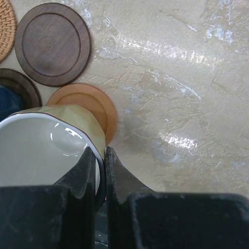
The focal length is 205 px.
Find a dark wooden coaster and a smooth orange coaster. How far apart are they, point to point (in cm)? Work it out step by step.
Dark wooden coaster: pixel (52, 44), depth ≈ 22.9 cm
Smooth orange coaster: pixel (91, 106), depth ≈ 24.1 cm
Gap across the image ≈ 8.2 cm
Depth gap = 24.1 - 22.9 = 1.2 cm
Distance = √(gap across the image² + depth gap²) = √(8.2² + 1.2²) = 8.3 cm
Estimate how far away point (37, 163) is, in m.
0.170
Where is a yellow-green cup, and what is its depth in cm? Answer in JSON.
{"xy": [37, 150], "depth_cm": 17.3}
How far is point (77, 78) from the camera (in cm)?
24.0
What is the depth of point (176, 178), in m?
0.254
